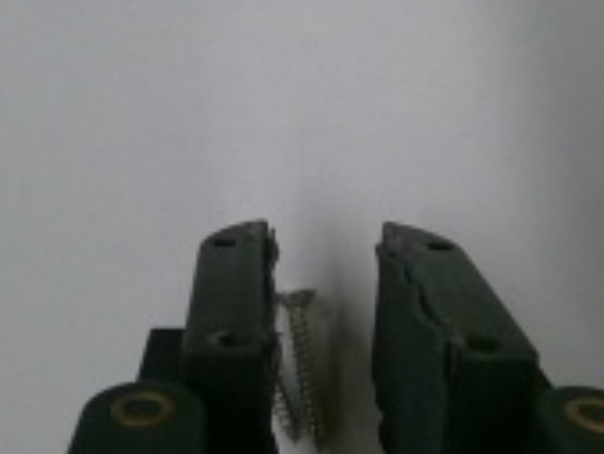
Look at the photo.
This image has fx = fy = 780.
| depth of the small screw at (302,366) | 12.1 cm |
| dist the small screw at (302,366) to point (359,144) | 3.8 cm |
| point (359,144) distance from lens | 13.0 cm |
| point (394,12) observed depth | 13.6 cm |
| nearest pick (point (430,73), point (201,412)) | Point (201,412) |
